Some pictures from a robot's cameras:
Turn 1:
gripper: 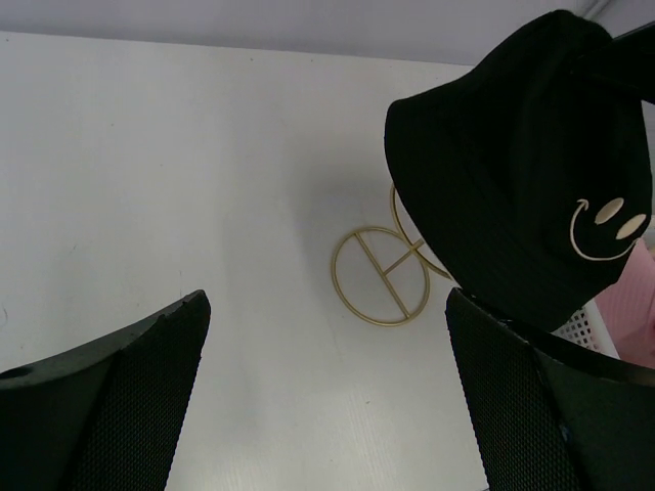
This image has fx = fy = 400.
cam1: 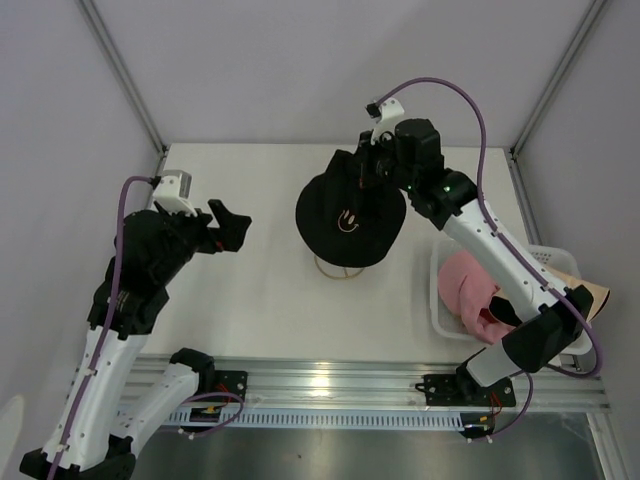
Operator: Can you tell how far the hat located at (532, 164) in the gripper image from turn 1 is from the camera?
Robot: Somewhere near 27.9 centimetres.
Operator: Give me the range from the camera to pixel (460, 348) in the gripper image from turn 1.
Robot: The depth is 13.4 centimetres.
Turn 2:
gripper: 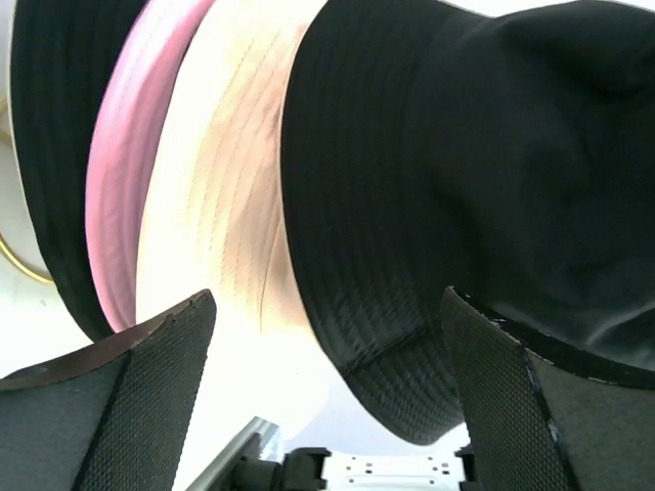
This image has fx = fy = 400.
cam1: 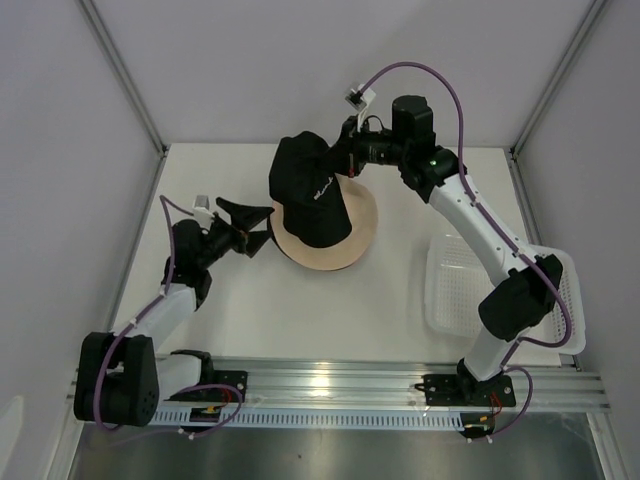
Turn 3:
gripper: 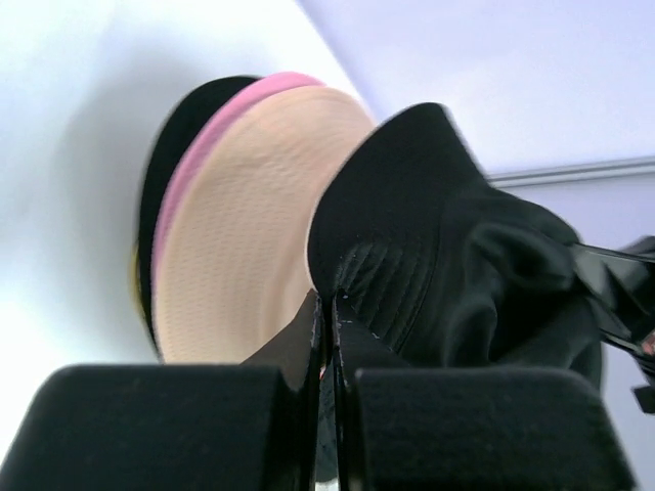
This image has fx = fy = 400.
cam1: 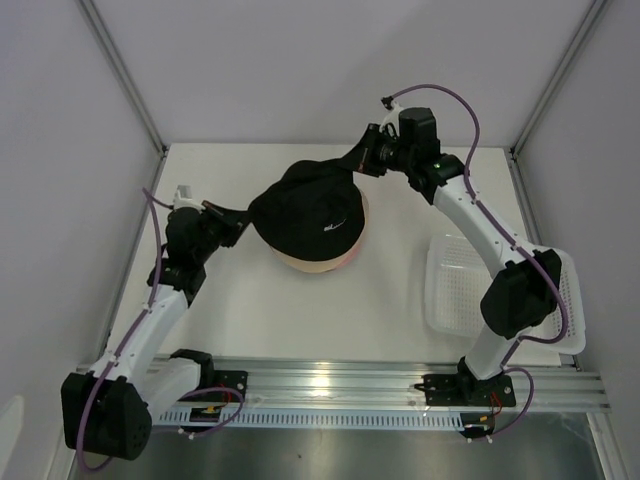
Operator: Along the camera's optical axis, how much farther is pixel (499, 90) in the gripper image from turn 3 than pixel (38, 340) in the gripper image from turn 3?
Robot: Around 42.8 centimetres, I think.
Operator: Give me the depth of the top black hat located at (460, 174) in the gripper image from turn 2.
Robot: It's about 16.4 centimetres away.
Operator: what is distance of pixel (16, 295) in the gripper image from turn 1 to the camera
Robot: Estimated at 40.0 centimetres.
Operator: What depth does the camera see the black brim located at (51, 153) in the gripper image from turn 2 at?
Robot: 15.8 centimetres from the camera.
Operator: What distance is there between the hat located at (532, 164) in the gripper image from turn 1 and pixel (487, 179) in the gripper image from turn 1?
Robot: About 3.1 centimetres apart.
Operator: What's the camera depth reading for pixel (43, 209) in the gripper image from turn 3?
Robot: About 24.8 centimetres from the camera.
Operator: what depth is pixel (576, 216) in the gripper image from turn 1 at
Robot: Pixel (576, 216) in the gripper image from turn 1 sits about 28.2 centimetres away.
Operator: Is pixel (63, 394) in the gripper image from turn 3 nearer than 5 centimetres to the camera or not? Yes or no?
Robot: yes
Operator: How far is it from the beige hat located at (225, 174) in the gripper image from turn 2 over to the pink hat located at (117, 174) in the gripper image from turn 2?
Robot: Estimated: 4.1 centimetres.
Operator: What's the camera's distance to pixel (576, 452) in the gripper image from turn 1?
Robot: The camera is 7.1 centimetres from pixel (576, 452) in the gripper image from turn 1.
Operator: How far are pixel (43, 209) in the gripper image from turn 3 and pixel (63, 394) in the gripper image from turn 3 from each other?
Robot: I get 26.6 centimetres.
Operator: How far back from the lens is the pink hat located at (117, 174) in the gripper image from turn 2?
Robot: Its depth is about 15.3 centimetres.
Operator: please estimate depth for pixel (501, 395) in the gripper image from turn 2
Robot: Close to 9.6 centimetres.
